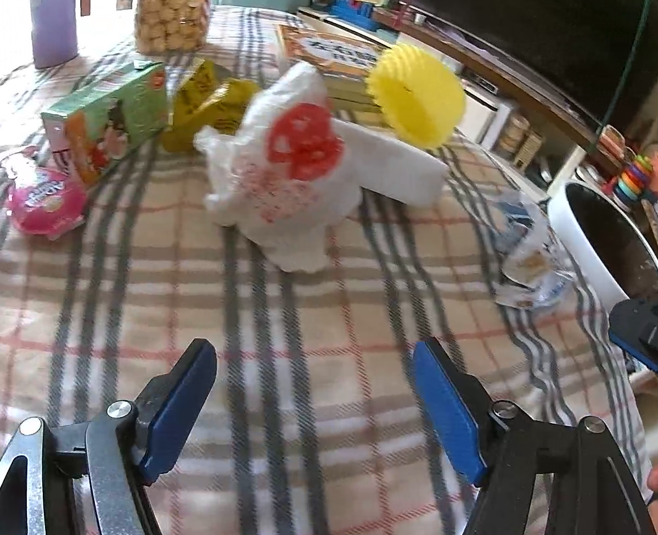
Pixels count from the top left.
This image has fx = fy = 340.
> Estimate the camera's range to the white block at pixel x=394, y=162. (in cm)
17.1 centimeters
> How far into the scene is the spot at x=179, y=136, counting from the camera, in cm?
17.7 centimeters
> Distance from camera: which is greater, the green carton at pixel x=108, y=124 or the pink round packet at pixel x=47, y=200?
The green carton
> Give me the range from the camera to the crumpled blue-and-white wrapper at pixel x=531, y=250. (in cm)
16.0 centimeters
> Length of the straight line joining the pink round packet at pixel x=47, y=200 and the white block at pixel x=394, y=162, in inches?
7.1 inches
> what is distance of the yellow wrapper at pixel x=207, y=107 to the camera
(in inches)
6.2 inches
